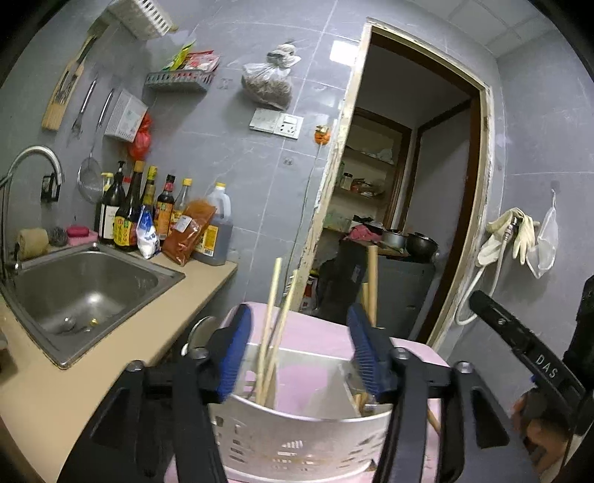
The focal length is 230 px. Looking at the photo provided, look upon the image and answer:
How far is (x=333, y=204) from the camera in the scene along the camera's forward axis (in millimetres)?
2068

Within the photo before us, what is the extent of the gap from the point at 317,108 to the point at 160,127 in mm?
599

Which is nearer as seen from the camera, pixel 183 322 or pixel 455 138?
pixel 183 322

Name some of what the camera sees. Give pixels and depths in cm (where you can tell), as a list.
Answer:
- steel sink [85, 289]
- open doorway [401, 208]: 190.2 cm
- tap [39, 150]
- beige counter [122, 345]: 22.7 cm
- white perforated utensil holder [297, 442]: 10.6 cm

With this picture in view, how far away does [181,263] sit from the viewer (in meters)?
0.59

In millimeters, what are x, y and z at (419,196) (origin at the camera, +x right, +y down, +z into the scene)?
(986, -443, 1630)

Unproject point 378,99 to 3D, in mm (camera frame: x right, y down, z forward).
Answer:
(766, -1448, 1740)

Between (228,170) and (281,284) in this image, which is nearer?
(228,170)

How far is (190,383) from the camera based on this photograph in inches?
2.38

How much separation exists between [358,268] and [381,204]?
108.4 cm

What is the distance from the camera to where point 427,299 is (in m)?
1.24

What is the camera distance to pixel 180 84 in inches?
22.36

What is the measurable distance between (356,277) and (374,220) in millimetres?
1043

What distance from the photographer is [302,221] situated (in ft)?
2.49

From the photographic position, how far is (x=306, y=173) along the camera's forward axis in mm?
729

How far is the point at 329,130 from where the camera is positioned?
0.70m

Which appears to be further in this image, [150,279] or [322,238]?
[322,238]

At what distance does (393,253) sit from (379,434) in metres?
1.20
